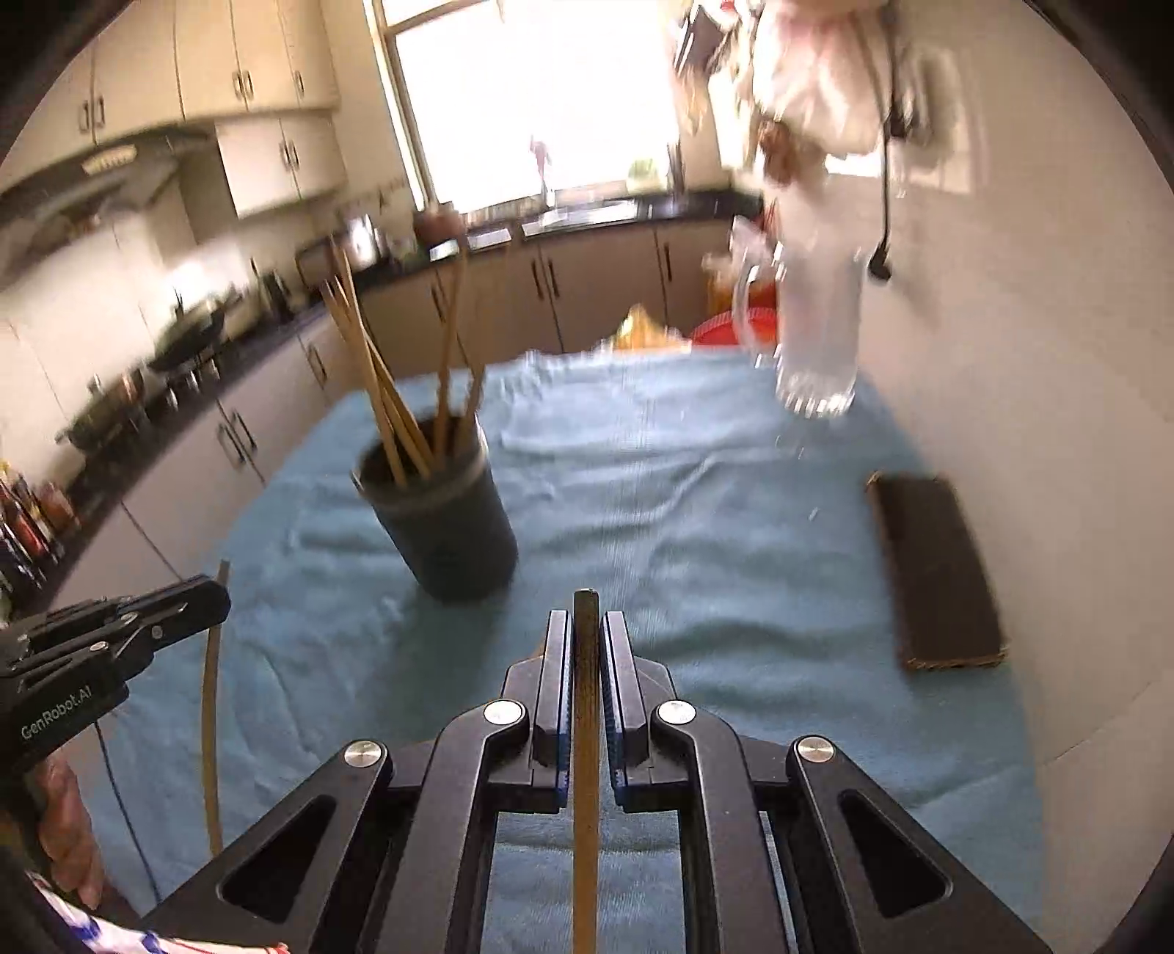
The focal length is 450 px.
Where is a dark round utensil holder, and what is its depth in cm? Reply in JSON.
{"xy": [450, 528], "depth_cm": 25.0}
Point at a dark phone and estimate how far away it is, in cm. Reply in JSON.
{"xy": [947, 617], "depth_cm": 19.5}
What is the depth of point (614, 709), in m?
0.081
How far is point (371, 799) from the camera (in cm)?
5.4
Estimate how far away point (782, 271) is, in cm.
33.2
